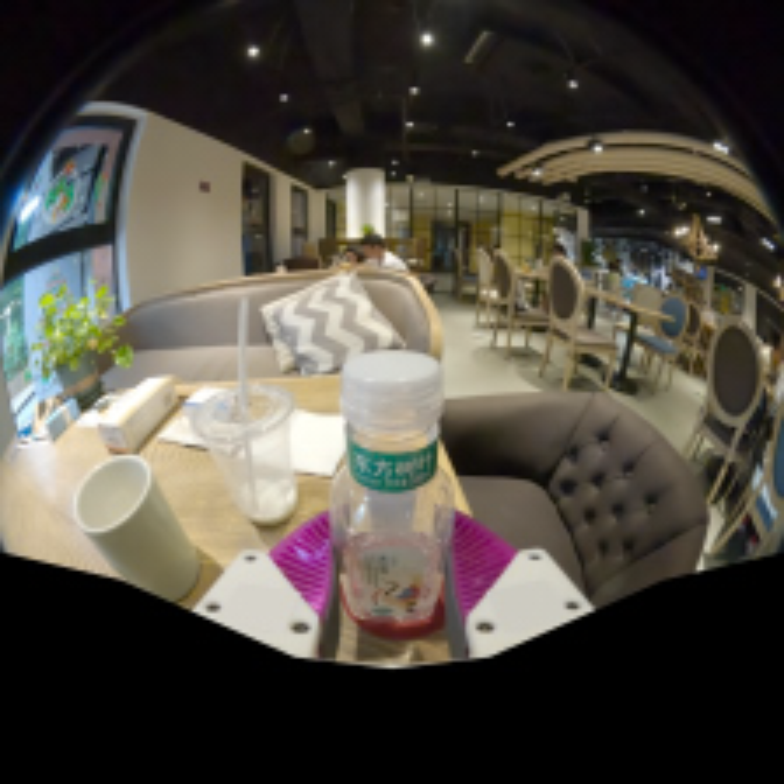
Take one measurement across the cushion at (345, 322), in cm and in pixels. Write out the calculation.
True span ≈ 35.2 cm
Endpoints: (293, 349), (374, 308)
Apparent span = sqrt((374 - 293)^2 + (349 - 308)^2) = 91 px
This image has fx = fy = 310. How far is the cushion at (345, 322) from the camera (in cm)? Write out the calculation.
Distance = focal length * true span / apparent span = 310 * 35.2 / 91 = 119.9 cm
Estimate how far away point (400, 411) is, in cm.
8.8
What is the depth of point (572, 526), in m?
0.52
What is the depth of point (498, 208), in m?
5.27
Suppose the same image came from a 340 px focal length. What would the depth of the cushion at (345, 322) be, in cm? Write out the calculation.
Distance = focal length * true span / apparent span = 340 * 35.2 / 91 = 131.5 cm
